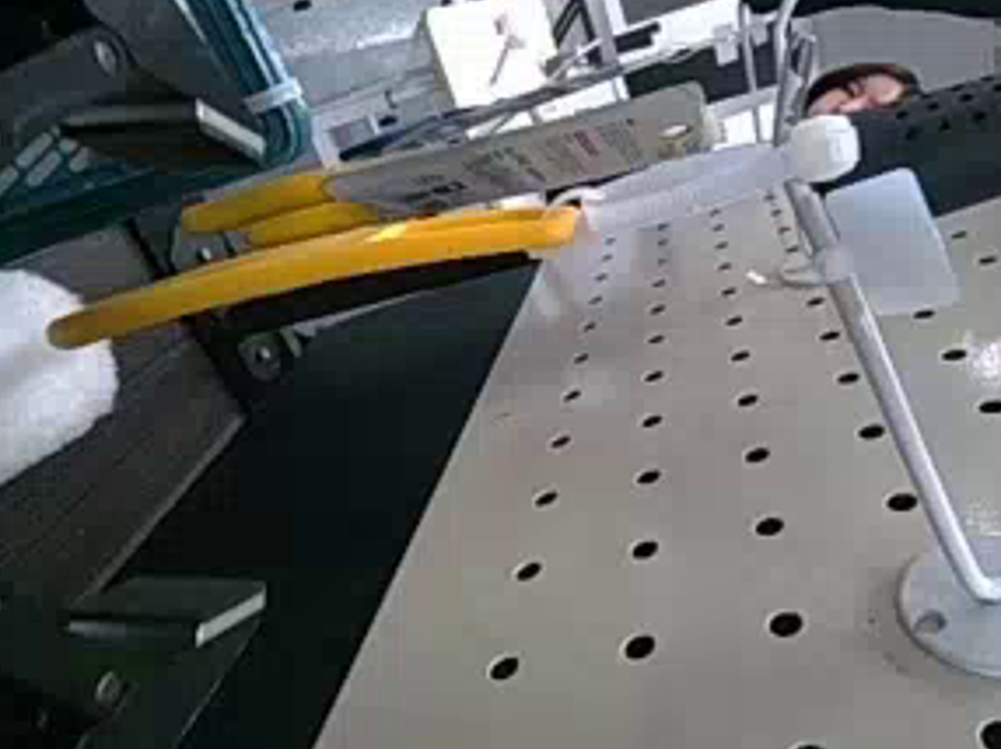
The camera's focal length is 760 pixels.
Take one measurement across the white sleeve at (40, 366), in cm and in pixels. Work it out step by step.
Physical span ~ 4.0 cm
Edges: (40, 274), (40, 460)
Span in the image = 460 - 274 = 186 px
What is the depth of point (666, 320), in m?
0.293
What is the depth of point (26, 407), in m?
0.147
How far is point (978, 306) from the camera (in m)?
0.229
